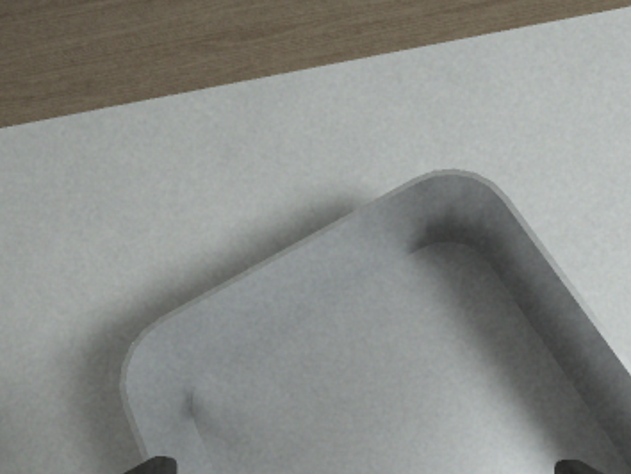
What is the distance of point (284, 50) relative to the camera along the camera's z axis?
1.393 meters

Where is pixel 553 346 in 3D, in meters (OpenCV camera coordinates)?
(0.132, 0.061, 0.316)

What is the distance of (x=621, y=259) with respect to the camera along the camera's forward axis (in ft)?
1.129

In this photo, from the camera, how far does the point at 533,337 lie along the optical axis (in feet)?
1.089

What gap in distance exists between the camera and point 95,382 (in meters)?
0.377

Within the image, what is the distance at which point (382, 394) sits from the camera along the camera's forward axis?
1.100 ft

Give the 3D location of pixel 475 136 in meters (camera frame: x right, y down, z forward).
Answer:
(0.106, -0.066, 0.398)

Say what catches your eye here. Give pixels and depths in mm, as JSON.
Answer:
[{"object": "bin", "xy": [405, 424], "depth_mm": 325}]

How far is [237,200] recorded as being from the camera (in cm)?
41.3

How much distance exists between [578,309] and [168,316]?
19.4 centimetres

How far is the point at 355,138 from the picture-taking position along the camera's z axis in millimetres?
415

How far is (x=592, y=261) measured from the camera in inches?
13.67
